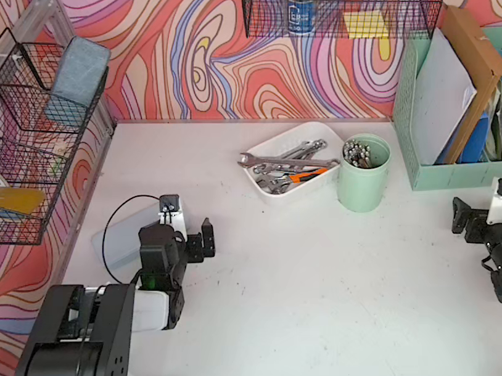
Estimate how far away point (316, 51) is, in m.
1.11
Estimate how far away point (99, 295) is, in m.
0.53
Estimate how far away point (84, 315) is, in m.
0.52
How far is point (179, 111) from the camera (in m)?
1.24
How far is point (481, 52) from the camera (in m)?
0.88
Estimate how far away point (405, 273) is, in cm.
94.9
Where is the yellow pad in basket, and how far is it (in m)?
(22, 200), 0.685 m
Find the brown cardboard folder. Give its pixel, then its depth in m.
(486, 69), 0.846 m
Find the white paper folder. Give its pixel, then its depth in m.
(445, 90), 0.971 m
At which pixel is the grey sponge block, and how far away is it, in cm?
(81, 71), 82.5 cm
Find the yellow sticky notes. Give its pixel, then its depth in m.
(367, 22), 0.922 m
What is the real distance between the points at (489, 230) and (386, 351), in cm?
30.2
